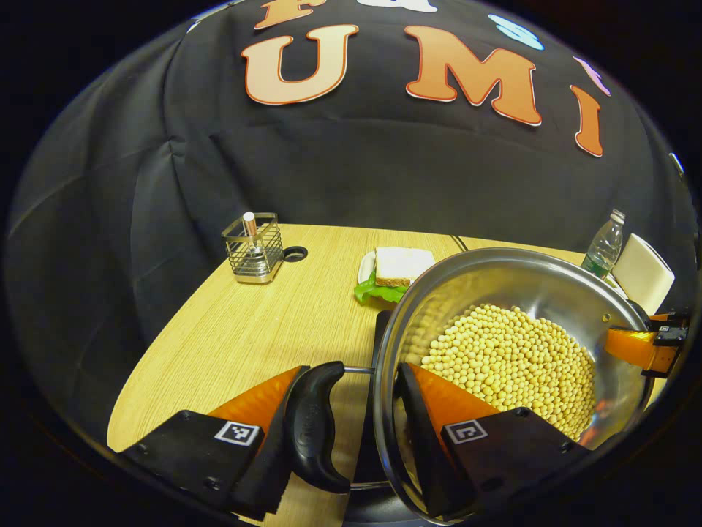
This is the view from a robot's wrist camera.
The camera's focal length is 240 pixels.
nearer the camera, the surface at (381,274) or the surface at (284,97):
surface at (381,274)
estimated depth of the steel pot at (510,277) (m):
0.194
